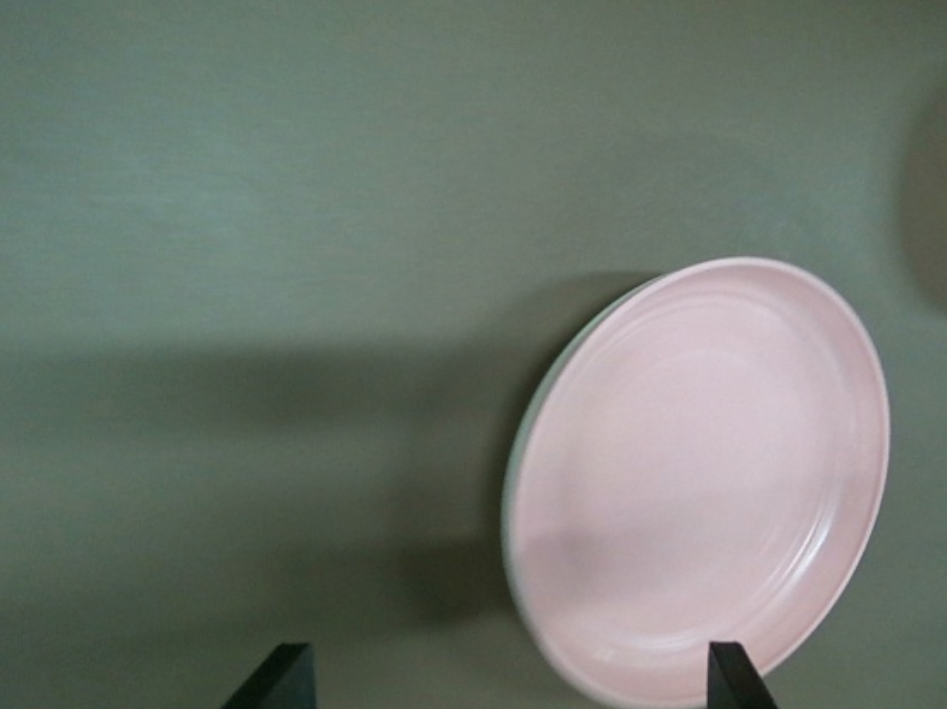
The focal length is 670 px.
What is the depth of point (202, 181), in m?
0.213
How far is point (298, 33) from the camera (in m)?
0.217
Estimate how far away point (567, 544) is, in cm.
27.9
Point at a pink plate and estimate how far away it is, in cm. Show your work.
Location: (696, 470)
Edges: (589, 693), (800, 270)
Span in pixels = √((800 − 589)² + (693 − 270)²) = 473 px
Actual span ≈ 20.1 cm
Depth = focal length × actual span ÷ span in pixels = 670 × 20.1 ÷ 473 = 28.5 cm
